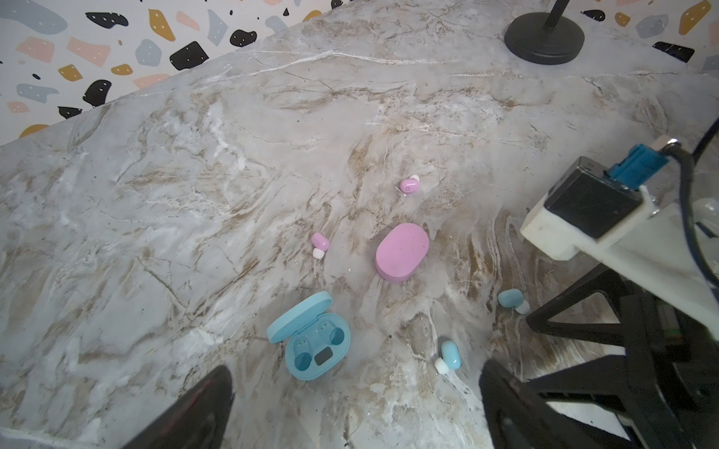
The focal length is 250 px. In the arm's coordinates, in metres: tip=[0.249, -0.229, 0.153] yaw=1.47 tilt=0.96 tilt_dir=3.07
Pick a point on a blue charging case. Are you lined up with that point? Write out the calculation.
Blue charging case: at (315, 331)
Spot straight below the gripper: (358, 382)
Gap right in the image ≈ -0.037 m
Gap up in the image ≈ 0.037 m
Image right, in the arm's axes = (cos(yaw), sin(yaw)) = (cos(1.47), sin(1.47)) = (0.101, 0.995)
Image up, in the arm's axes = (-sin(yaw), cos(yaw)) = (-0.995, 0.101)
Move = gap right * image right + gap up * image up = -0.037 * (0.101, 0.995) + 0.037 * (-0.995, 0.101) = (-0.041, -0.033) m
Target = tip + move = (0.249, -0.229) + (-0.041, -0.033) = (0.208, -0.262) m
Length of the move = sqrt((-0.041)^2 + (-0.033)^2) = 0.053 m
Lined up (within 0.02 m)? 0.053 >= 0.02, so no
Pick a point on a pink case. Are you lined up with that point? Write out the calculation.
Pink case: at (403, 248)
Spot straight below the gripper: (358, 382)
Gap right in the image ≈ 0.045 m
Gap up in the image ≈ 0.105 m
Image right, in the arm's axes = (cos(yaw), sin(yaw)) = (cos(1.47), sin(1.47)) = (0.101, 0.995)
Image up, in the arm's axes = (-sin(yaw), cos(yaw)) = (-0.995, 0.101)
Move = gap right * image right + gap up * image up = 0.045 * (0.101, 0.995) + 0.105 * (-0.995, 0.101) = (-0.100, 0.055) m
Target = tip + move = (0.249, -0.229) + (-0.100, 0.055) = (0.149, -0.174) m
Length of the move = sqrt((-0.100)^2 + 0.055^2) = 0.114 m
Lined up (within 0.02 m)? 0.114 >= 0.02, so no
